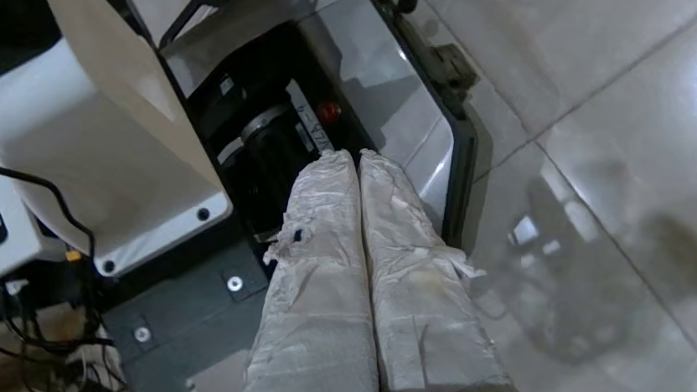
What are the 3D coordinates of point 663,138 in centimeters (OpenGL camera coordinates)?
(39.2, 7.2, -70.2)

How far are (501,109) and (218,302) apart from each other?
1.708ft

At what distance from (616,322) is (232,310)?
0.534 meters

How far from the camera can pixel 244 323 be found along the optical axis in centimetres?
47.7

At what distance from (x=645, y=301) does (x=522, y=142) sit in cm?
26.3

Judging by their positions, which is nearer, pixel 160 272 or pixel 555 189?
pixel 160 272

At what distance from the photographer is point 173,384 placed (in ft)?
1.570

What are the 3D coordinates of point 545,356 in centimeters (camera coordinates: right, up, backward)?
(27.7, -22.7, -78.0)

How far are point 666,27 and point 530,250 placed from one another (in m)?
0.331

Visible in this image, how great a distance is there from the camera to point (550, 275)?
30.68 inches

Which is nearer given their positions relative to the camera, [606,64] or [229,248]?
[229,248]

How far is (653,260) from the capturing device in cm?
71.8

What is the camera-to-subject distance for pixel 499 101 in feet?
2.651

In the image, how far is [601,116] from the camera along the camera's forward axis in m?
0.738

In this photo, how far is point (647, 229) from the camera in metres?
0.719

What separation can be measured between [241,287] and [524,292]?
0.471 metres

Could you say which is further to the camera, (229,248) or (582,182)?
(582,182)

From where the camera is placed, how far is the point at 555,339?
0.774 m

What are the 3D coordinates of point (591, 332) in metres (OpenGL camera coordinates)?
(0.329, -0.186, -0.756)

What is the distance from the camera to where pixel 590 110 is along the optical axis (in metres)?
0.745

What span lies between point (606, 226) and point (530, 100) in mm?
200
